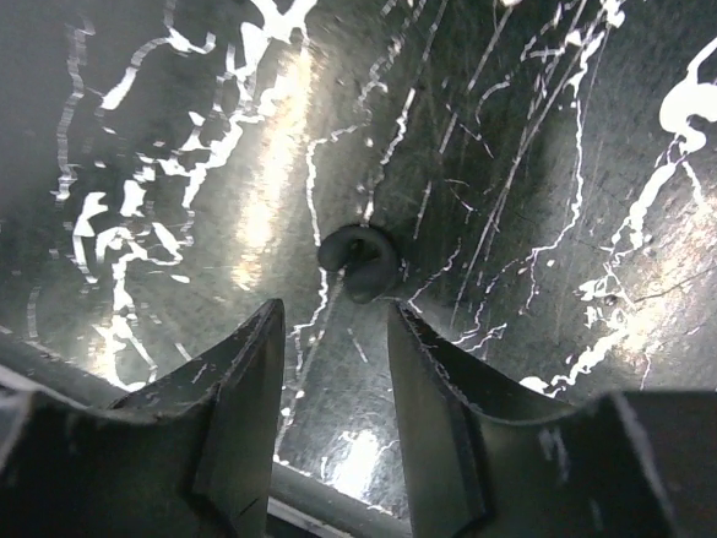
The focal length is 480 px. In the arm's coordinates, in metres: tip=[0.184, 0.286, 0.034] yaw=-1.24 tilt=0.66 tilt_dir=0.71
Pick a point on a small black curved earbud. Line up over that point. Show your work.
Small black curved earbud: pixel (362, 249)
Where the gripper would land: (351, 287)
Offset right in the picture ≈ 0.004 m
Offset up in the picture ≈ 0.014 m
Picture right, in the arm's axes = (cos(yaw), sin(yaw)) = (cos(-1.24), sin(-1.24)) = (0.325, -0.946)
Picture up, in the arm's axes = (-sin(yaw), cos(yaw)) = (0.946, 0.325)
Move = offset right × picture right + offset up × picture up = 0.004 × (0.325, -0.946) + 0.014 × (0.946, 0.325) = (0.015, 0.001) m
New position = tip + move = (0.184, 0.286) + (0.015, 0.001) = (0.199, 0.287) m
Length of the move = √(0.015² + 0.001²) = 0.015 m
Lined up already (within 0.02 m)? 0.015 < 0.02, so yes
